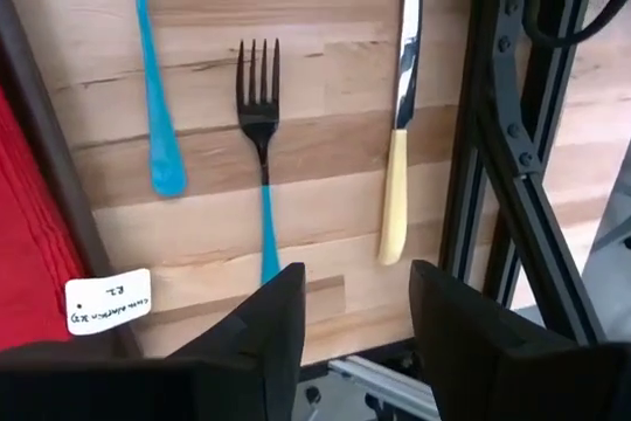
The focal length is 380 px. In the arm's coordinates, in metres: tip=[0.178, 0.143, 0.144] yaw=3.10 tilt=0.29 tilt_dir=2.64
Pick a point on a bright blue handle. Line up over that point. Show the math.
Bright blue handle: pixel (166, 163)
Where the gripper would land: (271, 129)
Error right in the image: about -0.067 m
Error up in the image: about -0.015 m
Image right, in the arm's axes = (cos(yaw), sin(yaw)) = (cos(3.10), sin(3.10)) = (-0.999, 0.042)
Image up, in the arm's axes = (-sin(yaw), cos(yaw)) = (-0.042, -0.999)
Move = error right * image right + error up * image up = -0.067 * (-0.999, 0.042) + (-0.015) * (-0.042, -0.999) = (0.068, 0.012) m
New position = tip + move = (0.178, 0.143) + (0.068, 0.012) = (0.246, 0.155) m
Length of the move = sqrt(0.068^2 + 0.012^2) = 0.069 m
Lined up to begin with (within 0.02 m)? 0.069 >= 0.02, so no
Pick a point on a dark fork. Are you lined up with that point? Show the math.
Dark fork: pixel (257, 110)
Where the gripper would land: (271, 129)
Error right in the image: about -0.008 m
Error up in the image: about 0.012 m
Image right, in the arm's axes = (cos(yaw), sin(yaw)) = (cos(3.10), sin(3.10)) = (-0.999, 0.042)
Image up, in the arm's axes = (-sin(yaw), cos(yaw)) = (-0.042, -0.999)
Move = error right * image right + error up * image up = -0.008 * (-0.999, 0.042) + 0.012 * (-0.042, -0.999) = (0.007, -0.012) m
New position = tip + move = (0.178, 0.143) + (0.007, -0.012) = (0.185, 0.131) m
Length of the move = sqrt(0.007^2 + (-0.012)^2) = 0.014 m
Lined up (within 0.02 m)? 0.014 < 0.02, so yes
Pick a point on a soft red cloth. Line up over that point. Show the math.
Soft red cloth: pixel (7, 256)
Where the gripper would land: (271, 129)
Error right in the image: about -0.165 m
Error up in the image: about -0.060 m
Image right, in the arm's axes = (cos(yaw), sin(yaw)) = (cos(3.10), sin(3.10)) = (-0.999, 0.042)
Image up, in the arm's axes = (-sin(yaw), cos(yaw)) = (-0.042, -0.999)
Move = error right * image right + error up * image up = -0.165 * (-0.999, 0.042) + (-0.060) * (-0.042, -0.999) = (0.167, 0.053) m
New position = tip + move = (0.178, 0.143) + (0.167, 0.053) = (0.345, 0.196) m
Length of the move = sqrt(0.167^2 + 0.053^2) = 0.175 m
Lined up to begin with (within 0.02 m)? 0.175 >= 0.02, so no
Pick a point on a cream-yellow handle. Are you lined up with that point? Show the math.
Cream-yellow handle: pixel (395, 202)
Where the gripper would land: (271, 129)
Error right in the image: about 0.092 m
Error up in the image: about -0.063 m
Image right, in the arm's axes = (cos(yaw), sin(yaw)) = (cos(3.10), sin(3.10)) = (-0.999, 0.042)
Image up, in the arm's axes = (-sin(yaw), cos(yaw)) = (-0.042, -0.999)
Move = error right * image right + error up * image up = 0.092 * (-0.999, 0.042) + (-0.063) * (-0.042, -0.999) = (-0.089, 0.067) m
New position = tip + move = (0.178, 0.143) + (-0.089, 0.067) = (0.089, 0.210) m
Length of the move = sqrt((-0.089)^2 + 0.067^2) = 0.111 m
Lined up (within 0.02 m)? 0.111 >= 0.02, so no
